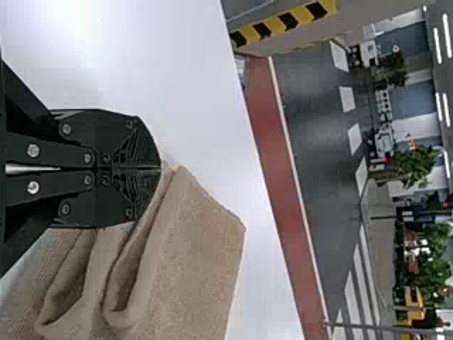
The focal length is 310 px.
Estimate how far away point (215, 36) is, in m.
0.497
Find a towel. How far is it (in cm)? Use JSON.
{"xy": [138, 284], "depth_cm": 25.3}
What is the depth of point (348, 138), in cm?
636.2
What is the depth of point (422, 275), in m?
9.639
